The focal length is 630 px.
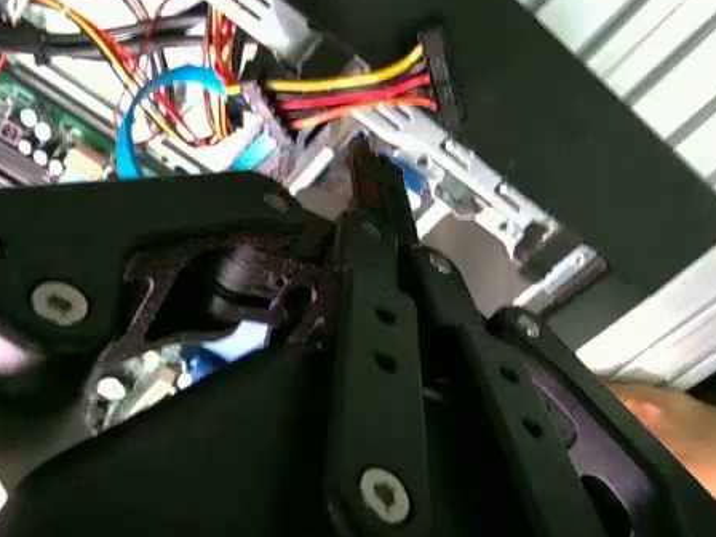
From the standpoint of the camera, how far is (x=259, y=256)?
4.28 inches

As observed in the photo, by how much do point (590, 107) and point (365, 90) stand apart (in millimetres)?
61

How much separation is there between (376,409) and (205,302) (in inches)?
1.74

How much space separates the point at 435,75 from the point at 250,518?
0.363ft

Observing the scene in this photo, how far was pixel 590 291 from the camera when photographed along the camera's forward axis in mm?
203

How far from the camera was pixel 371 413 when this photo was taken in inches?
2.95

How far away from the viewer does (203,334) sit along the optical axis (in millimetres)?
108

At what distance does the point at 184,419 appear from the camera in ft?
0.234

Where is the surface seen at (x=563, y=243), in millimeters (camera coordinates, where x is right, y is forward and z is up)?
(63, 198, 8)

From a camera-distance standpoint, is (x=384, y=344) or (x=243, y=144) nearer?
(x=384, y=344)

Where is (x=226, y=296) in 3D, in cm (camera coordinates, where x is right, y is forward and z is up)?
(-2.3, 10.9, -0.5)

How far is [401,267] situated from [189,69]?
11.5 centimetres

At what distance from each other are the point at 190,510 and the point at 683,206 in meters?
0.171

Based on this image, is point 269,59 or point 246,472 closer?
point 246,472

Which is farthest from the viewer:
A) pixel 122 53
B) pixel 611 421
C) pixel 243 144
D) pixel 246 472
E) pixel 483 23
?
pixel 243 144

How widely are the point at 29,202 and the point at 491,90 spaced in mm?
120

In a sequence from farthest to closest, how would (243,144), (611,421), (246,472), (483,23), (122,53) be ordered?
(243,144) → (122,53) → (483,23) → (611,421) → (246,472)

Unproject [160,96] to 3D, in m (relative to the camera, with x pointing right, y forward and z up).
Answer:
(-0.083, 0.257, 0.072)

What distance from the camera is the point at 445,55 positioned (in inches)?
5.66

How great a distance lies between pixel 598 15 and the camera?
324 mm

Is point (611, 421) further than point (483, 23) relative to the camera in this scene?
No

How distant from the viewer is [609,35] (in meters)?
0.331

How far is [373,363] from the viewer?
8.3cm
